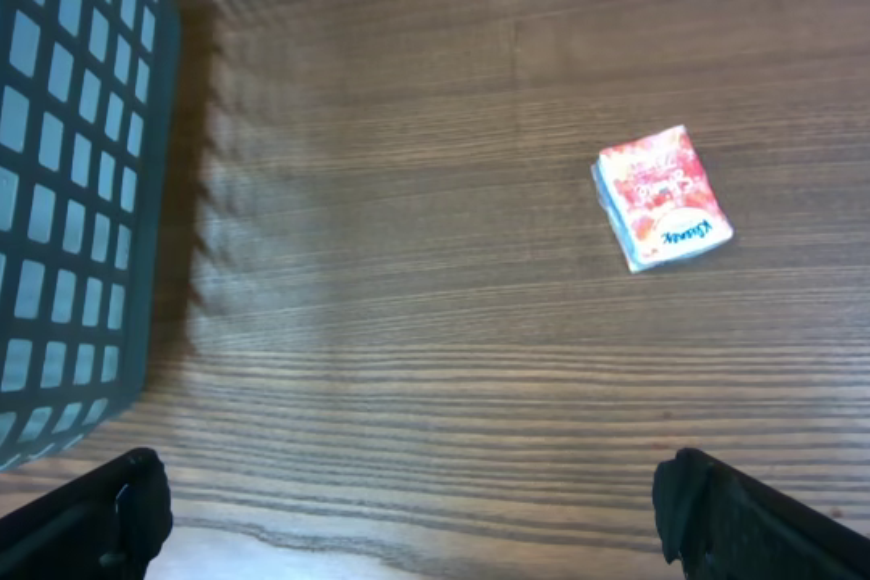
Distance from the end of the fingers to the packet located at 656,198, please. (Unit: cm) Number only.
26.1
